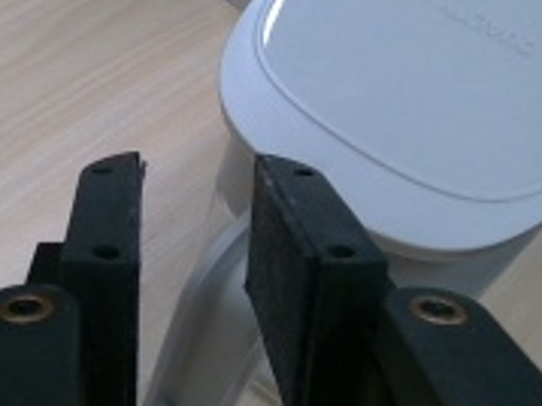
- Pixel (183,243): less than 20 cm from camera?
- No.
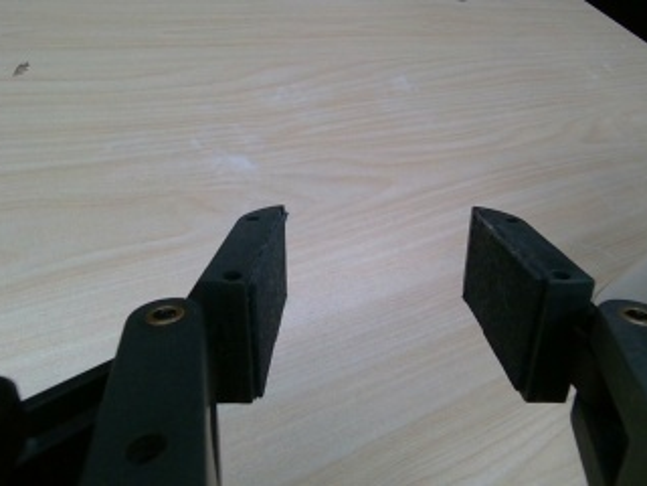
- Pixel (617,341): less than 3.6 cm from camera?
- No.
